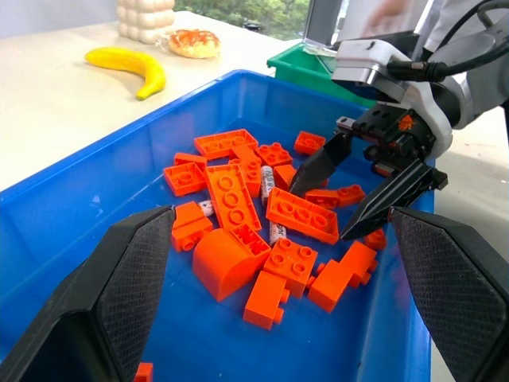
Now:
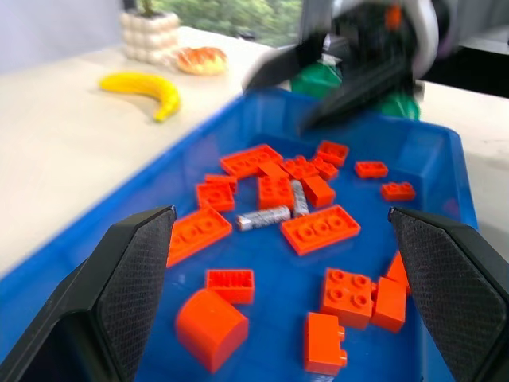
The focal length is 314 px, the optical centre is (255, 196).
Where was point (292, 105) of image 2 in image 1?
[274, 92]
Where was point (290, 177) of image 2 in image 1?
[262, 163]
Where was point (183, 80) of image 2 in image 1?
[173, 61]
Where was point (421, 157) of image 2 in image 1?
hidden
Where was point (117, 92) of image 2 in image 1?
[103, 68]
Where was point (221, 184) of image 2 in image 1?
[193, 165]
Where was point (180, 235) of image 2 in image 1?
hidden
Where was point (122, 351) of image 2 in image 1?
on the gripper
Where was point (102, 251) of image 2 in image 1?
on the gripper
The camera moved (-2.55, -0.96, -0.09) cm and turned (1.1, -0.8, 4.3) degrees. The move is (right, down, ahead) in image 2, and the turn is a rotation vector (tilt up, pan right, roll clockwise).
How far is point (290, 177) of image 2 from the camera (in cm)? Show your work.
Match in image 1: (262, 163)
Lens distortion: small
Corrected for the turn = (262, 163) rotated by (-1.1, 0.8, -4.3) degrees = (264, 168)
Disparity in x = 264 - 290 = -26 px
Pixels from centre = 264 - 255 = 9 px
Depth = (focal length * move right - pixels from centre * move ahead) / disparity = (314 * (-2.55) - 9 * (-0.09)) / (-26) = (-800.7 - (-0.81)) / (-26) = -799.89 / (-26) = 30.8 cm
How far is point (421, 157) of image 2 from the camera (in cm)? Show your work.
Match in image 1: hidden, so can't triangulate
Depth by eye: about 33.2 cm
